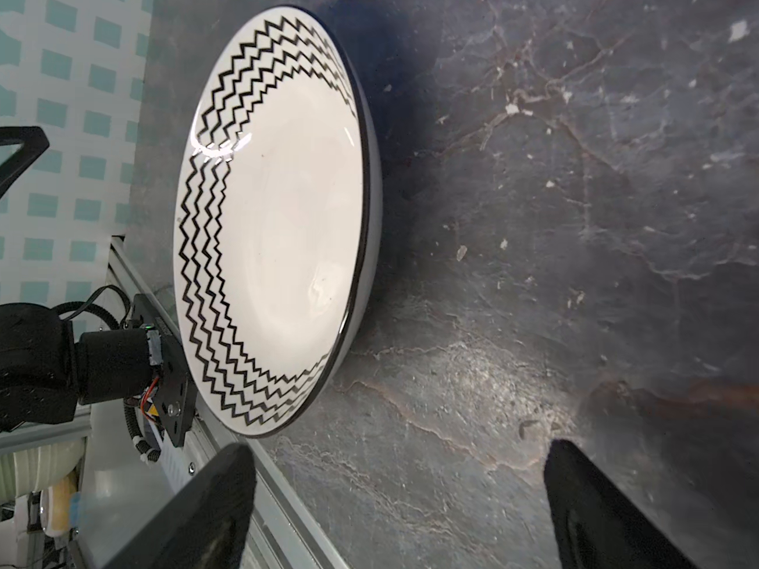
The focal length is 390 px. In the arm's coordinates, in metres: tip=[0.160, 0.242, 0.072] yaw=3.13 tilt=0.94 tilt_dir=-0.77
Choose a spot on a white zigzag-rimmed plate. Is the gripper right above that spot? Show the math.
White zigzag-rimmed plate: at (280, 200)
Spot straight below the gripper: (396, 470)
Error right in the picture: about -0.150 m
Error up in the picture: about 0.095 m
Picture right, in the arm's axes = (cos(yaw), sin(yaw)) = (cos(3.13), sin(3.13)) = (-1.000, 0.012)
Picture up, in the arm's axes = (-sin(yaw), cos(yaw)) = (-0.012, -1.000)
Move = error right * picture right + error up * picture up = -0.150 * (-1.000, 0.012) + 0.095 * (-0.012, -1.000) = (0.149, -0.097) m
New position = tip + move = (0.160, 0.242) + (0.149, -0.097) = (0.309, 0.145) m
Distance to move = sqrt(0.149^2 + (-0.097)^2) = 0.178 m
Lined up (within 0.02 m)? 0.178 >= 0.02, so no
